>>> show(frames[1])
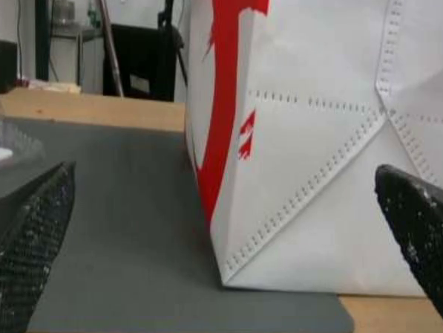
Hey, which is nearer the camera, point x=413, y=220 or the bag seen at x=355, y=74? point x=413, y=220
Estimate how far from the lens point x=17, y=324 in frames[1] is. approximately 3.2 in
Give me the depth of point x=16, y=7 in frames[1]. approximately 44.3 in
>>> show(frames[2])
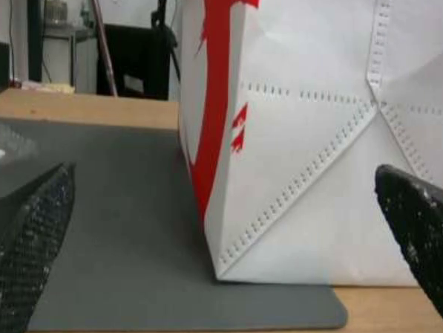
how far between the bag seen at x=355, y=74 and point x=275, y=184 approximately 2.7 in
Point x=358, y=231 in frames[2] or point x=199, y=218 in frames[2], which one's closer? point x=358, y=231 in frames[2]
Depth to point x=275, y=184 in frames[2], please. approximately 8.8 in
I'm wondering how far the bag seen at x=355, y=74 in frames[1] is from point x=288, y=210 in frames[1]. approximately 2.8 in
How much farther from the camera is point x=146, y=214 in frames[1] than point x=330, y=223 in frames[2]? 2.9 in
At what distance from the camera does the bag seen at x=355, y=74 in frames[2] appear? approximately 8.6 in
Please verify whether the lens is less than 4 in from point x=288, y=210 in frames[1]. no
